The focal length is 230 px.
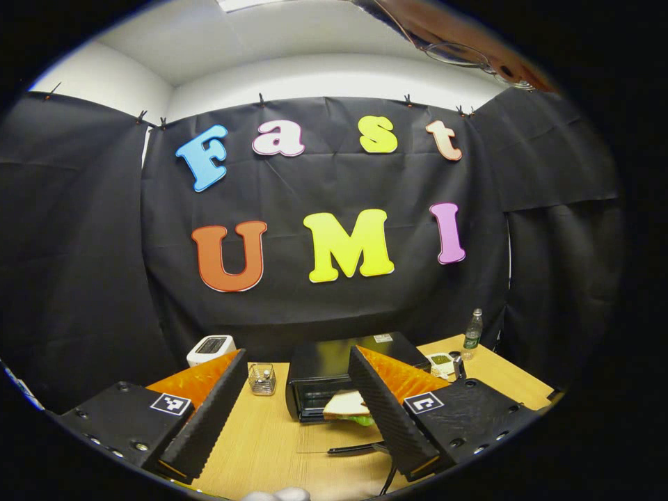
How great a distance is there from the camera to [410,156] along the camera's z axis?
2.803ft

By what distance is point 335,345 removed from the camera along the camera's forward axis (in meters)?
0.53

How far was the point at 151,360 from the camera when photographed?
1.770 feet

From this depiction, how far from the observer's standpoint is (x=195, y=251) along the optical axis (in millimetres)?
717

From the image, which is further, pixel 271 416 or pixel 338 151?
pixel 338 151

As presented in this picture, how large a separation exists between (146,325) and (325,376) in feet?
2.35

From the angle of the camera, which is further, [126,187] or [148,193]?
[148,193]

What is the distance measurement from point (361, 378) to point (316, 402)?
46.2 centimetres

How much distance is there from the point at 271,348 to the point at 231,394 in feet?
2.40

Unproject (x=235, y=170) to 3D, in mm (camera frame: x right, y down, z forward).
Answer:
(-370, -360, 748)

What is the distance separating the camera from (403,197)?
0.84m

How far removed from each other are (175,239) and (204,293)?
0.27 m

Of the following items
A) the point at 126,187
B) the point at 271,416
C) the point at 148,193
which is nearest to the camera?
the point at 271,416

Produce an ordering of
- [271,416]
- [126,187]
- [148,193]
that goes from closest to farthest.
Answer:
[271,416], [126,187], [148,193]

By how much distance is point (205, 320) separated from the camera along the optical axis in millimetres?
700

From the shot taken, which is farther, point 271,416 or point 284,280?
point 284,280

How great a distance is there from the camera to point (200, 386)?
75mm

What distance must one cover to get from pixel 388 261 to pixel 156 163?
1.09 meters

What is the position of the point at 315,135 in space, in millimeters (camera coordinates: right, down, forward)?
(-58, -538, 799)

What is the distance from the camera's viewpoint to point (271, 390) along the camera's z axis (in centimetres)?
49.5

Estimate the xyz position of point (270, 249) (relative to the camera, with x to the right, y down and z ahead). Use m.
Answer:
(-0.223, -0.005, 0.758)

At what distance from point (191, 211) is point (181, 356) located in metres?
0.72

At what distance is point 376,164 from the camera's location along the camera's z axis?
32.66 inches
